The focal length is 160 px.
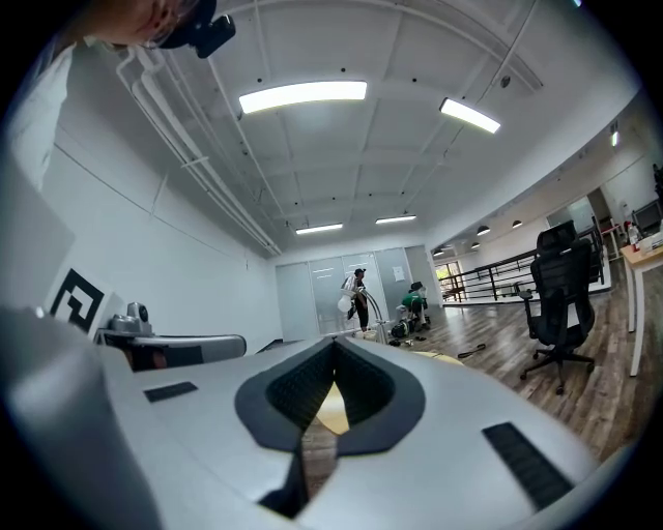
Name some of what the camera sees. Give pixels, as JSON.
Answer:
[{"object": "lamp", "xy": [346, 301]}]

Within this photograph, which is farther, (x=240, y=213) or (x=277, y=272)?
(x=277, y=272)

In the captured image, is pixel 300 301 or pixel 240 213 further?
pixel 300 301

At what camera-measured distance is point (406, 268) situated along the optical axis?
4.923m

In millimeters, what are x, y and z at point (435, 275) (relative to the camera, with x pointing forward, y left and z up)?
(4805, -3509, -518)

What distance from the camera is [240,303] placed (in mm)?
2907

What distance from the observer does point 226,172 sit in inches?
98.74

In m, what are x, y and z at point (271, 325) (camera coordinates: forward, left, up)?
(4.121, 1.779, -1.864)

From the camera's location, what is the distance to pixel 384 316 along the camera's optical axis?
457.5 cm

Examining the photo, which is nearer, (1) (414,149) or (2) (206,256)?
(2) (206,256)

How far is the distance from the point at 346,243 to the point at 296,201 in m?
2.086

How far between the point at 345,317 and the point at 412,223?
4101mm

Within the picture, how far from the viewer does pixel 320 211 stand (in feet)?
14.152

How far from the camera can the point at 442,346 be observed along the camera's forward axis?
1.939 meters

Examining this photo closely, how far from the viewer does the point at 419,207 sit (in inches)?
197.46

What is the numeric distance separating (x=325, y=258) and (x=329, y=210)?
1522 millimetres

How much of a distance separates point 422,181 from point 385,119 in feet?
7.777

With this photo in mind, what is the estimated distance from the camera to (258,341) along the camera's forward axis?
321.1 cm
